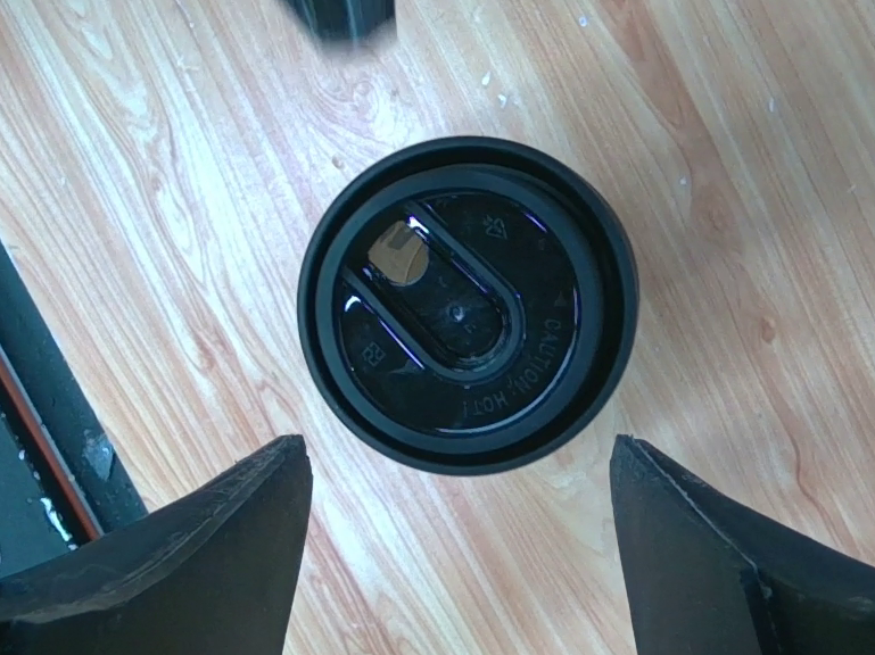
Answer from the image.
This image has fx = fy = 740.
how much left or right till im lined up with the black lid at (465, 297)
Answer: right: 0.2 centimeters
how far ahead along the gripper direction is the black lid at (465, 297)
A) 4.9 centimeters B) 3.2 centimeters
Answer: A
